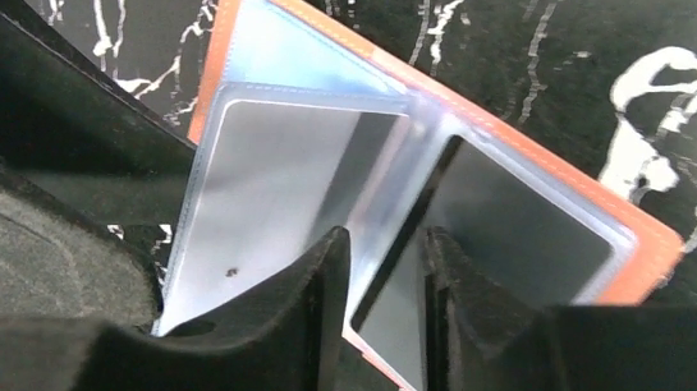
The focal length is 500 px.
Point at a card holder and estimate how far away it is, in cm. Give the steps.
Location: (322, 134)
Endpoints: (198, 149), (673, 262)
Size in pixels = √((673 - 198)² + (262 - 149)²) = 488 px
Actual size ≈ 12.0 cm
Depth = focal length × actual size / size in pixels = 500 × 12.0 / 488 = 12.3 cm
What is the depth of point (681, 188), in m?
0.125
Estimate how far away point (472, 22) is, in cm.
13.7
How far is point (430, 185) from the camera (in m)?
0.151
